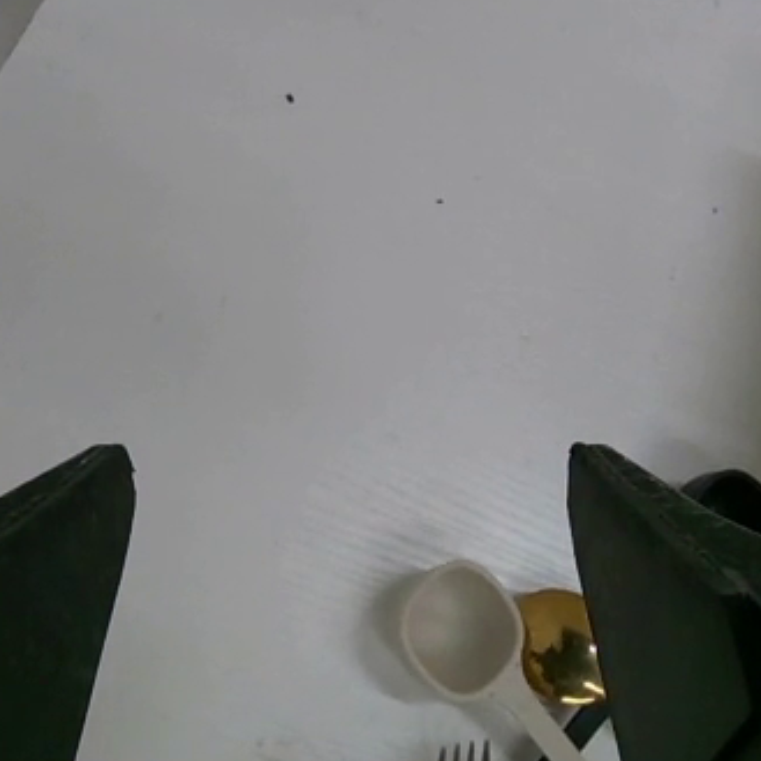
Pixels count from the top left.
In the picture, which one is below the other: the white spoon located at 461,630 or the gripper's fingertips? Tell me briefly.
The white spoon located at 461,630 appears below the gripper's fingertips in the picture.

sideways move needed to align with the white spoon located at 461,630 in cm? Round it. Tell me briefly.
4 centimeters right, roughly.

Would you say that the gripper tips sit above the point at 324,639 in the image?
Yes.

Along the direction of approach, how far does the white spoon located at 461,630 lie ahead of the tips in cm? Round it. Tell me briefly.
Looks like 5 centimeters.

